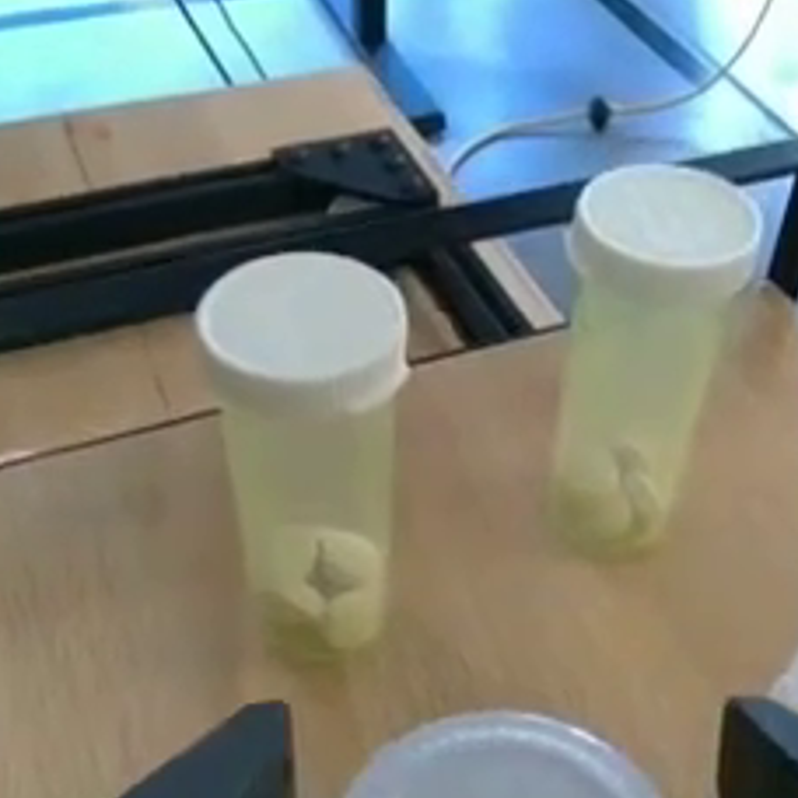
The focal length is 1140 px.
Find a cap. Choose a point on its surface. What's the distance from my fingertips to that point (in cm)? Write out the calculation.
Where the fingertips would meet: pixel (530, 744), depth: about 10.9 cm
Cap: pixel (299, 320), depth: about 14.5 cm
Ahead = object depth - fingertip depth = 14.5 - 10.9 = 3.6 cm
Right of the fingertips: about -2.6 cm
Down from the fingertips: about -4.8 cm
Distance = sqrt(ahead^2 + right^2 + down^2) = sqrt(3.6^2 + (-2.6)^2 + (-4.8)^2) = 6.5 cm
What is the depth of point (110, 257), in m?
0.494
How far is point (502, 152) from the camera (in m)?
2.261
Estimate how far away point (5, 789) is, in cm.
16.6
